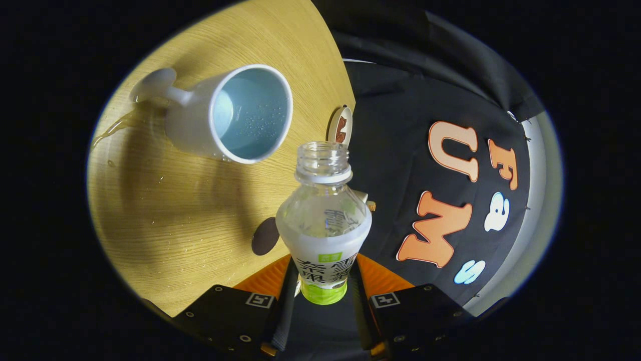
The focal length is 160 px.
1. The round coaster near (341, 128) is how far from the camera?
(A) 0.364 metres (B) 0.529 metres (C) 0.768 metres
B
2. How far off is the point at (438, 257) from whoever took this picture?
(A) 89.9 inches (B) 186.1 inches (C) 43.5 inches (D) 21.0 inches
D
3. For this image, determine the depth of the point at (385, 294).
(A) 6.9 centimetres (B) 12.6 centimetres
A
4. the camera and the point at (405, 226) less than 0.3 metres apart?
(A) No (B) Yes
A
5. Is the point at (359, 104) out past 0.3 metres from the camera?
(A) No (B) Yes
B
